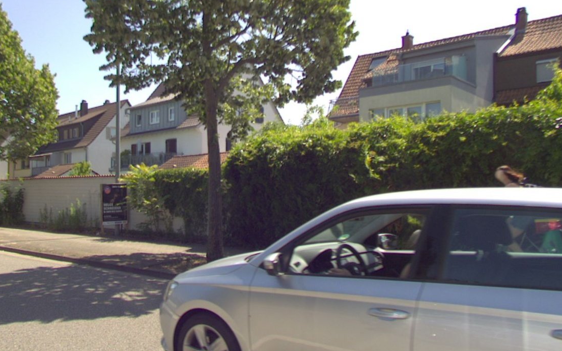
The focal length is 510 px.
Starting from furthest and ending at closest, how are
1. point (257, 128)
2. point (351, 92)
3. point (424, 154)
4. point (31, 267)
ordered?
point (351, 92)
point (257, 128)
point (31, 267)
point (424, 154)

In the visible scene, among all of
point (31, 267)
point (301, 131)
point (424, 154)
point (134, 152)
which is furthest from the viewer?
point (134, 152)

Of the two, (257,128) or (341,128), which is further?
(341,128)

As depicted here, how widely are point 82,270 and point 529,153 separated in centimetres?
823

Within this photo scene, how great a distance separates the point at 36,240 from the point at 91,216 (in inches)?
116

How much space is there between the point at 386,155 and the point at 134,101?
501cm

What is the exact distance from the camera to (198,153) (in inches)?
1441

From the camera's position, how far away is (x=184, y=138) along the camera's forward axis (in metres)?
36.8

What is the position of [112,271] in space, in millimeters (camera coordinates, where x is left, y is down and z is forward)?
(3332, 1868, 9706)

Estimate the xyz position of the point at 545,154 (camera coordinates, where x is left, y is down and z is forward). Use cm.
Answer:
(-396, -30, 856)

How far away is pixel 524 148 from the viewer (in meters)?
8.82

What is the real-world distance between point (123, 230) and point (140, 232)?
2.05 feet

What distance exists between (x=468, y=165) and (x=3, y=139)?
513 inches

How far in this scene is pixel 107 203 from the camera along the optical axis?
14.7 m

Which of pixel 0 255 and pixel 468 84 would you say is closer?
pixel 0 255

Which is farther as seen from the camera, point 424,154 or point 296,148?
point 296,148

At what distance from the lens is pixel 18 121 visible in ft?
51.6

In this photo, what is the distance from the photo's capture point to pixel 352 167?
10.7 m

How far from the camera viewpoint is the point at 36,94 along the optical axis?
15.7 metres

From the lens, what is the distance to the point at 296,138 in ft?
44.1

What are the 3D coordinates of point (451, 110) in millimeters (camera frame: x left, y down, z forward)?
(-7560, -2852, 24764)

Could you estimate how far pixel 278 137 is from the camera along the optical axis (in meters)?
14.6

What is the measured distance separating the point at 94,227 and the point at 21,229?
5285mm
